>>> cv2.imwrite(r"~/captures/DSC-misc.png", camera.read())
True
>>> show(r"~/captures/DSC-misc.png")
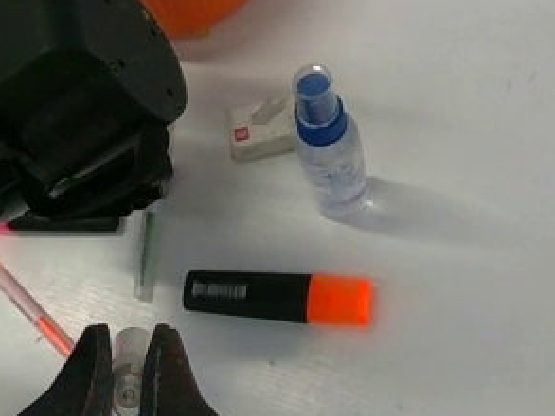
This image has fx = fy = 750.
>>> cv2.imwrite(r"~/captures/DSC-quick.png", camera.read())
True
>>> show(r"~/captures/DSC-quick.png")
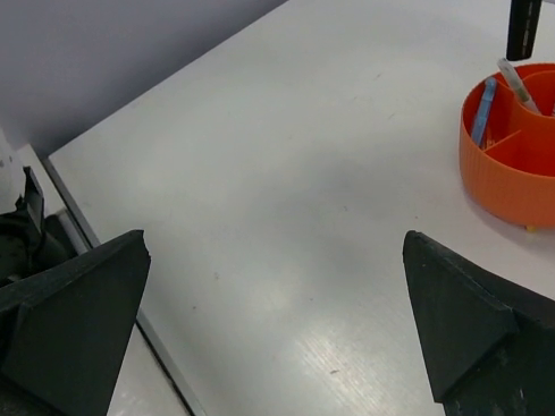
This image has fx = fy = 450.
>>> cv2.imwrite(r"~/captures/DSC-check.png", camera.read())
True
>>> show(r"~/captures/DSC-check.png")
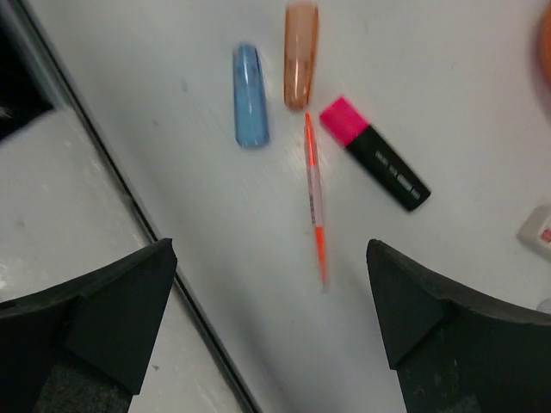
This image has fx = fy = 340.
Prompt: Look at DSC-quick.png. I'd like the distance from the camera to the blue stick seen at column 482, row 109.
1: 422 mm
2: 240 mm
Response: 1: 422 mm

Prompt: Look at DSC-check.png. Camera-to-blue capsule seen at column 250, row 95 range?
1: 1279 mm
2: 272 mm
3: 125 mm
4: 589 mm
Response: 2: 272 mm

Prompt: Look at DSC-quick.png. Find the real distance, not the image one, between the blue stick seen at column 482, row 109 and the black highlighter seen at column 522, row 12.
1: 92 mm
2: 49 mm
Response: 1: 92 mm

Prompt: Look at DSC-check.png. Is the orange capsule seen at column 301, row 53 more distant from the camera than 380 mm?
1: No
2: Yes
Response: 1: No

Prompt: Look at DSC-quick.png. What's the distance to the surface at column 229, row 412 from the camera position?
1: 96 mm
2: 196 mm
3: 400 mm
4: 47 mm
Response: 3: 400 mm

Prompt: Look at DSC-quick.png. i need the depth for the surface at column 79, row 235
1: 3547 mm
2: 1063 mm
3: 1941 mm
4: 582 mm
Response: 4: 582 mm

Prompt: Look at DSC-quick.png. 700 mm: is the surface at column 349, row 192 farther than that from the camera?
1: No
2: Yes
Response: 1: No

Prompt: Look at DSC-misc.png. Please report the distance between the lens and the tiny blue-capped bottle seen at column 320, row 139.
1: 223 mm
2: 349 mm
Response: 2: 349 mm

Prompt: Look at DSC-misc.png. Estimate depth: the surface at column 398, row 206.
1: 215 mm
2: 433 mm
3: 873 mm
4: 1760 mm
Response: 2: 433 mm

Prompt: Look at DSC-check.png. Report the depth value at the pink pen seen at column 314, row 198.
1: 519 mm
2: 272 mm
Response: 2: 272 mm

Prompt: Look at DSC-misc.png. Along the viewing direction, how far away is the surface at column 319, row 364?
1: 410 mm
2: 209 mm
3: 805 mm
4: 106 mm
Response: 1: 410 mm

